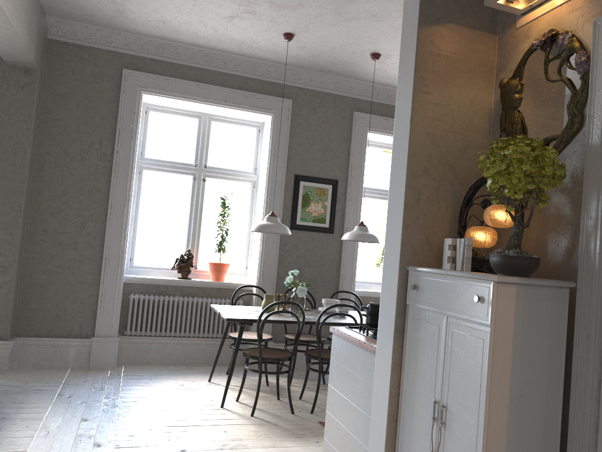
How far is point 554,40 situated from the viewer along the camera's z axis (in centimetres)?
227

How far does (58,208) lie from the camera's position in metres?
5.01

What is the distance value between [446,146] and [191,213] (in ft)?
12.7

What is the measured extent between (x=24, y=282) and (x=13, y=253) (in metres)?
0.35

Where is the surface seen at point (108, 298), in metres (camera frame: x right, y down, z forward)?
(-2.11, 0.71, 5.12)

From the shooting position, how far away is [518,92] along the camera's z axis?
96.4 inches

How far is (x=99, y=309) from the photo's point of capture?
16.7 ft

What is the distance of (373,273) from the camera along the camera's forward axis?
1045 centimetres

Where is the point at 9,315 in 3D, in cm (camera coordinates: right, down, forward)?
(-282, 80, 468)

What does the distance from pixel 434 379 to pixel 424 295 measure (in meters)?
0.36

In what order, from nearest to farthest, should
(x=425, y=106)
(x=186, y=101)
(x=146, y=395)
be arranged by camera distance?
1. (x=425, y=106)
2. (x=146, y=395)
3. (x=186, y=101)

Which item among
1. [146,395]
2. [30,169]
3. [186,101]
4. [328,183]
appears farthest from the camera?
[328,183]

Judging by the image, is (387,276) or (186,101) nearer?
(387,276)

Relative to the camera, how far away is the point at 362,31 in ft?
15.2

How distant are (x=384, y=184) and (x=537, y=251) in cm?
837

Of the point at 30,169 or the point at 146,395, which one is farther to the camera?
the point at 30,169

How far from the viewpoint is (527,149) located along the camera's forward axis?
6.30 ft

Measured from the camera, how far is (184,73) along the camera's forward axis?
214 inches

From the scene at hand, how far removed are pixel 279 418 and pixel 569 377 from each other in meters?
2.59

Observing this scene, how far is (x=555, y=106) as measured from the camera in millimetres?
2226

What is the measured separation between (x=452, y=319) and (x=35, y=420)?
10.1 ft

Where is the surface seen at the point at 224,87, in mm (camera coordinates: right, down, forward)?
(-1053, -1464, 5529)

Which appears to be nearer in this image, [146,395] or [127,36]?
[146,395]
